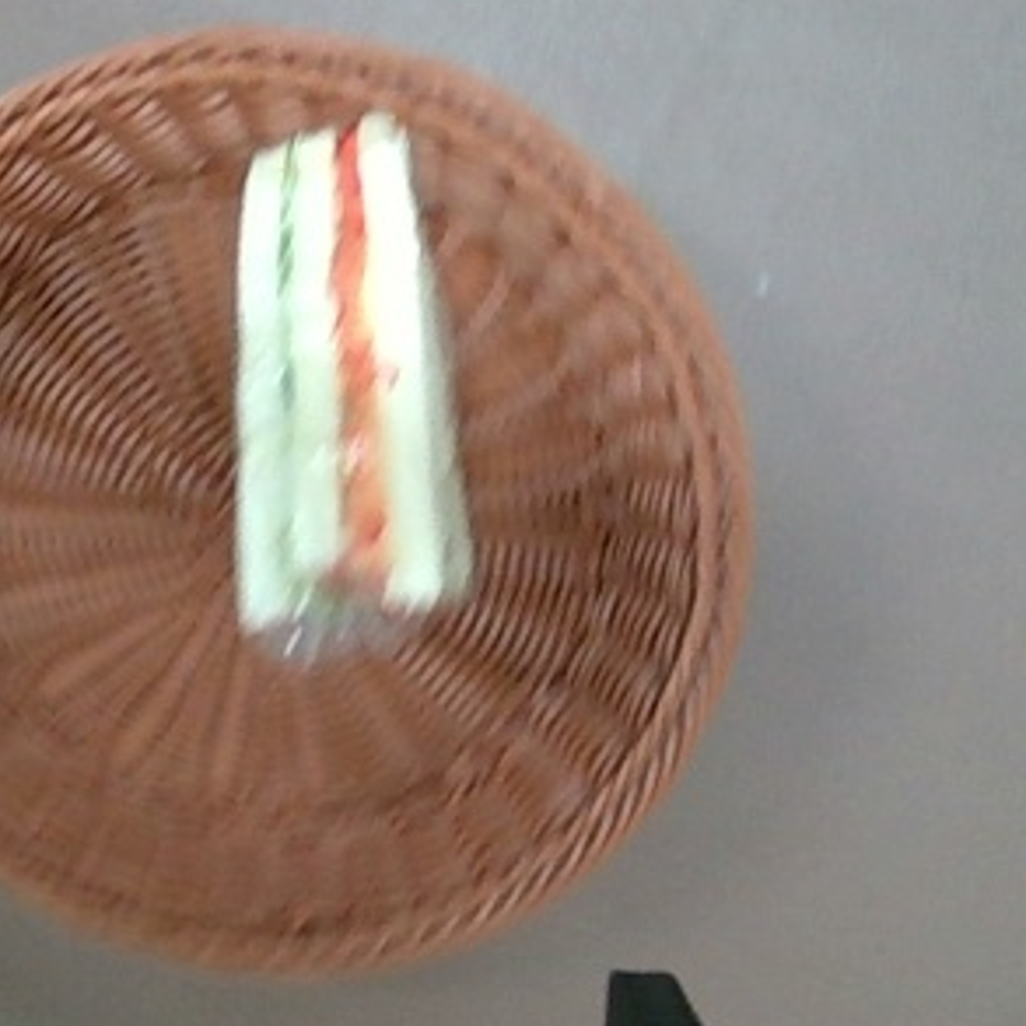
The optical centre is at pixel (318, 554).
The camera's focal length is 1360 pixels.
xyz of the pale triangular sandwich relative to the camera, in cm, axes x right, y down, z forward.
=> (0.5, -4.4, 34.3)
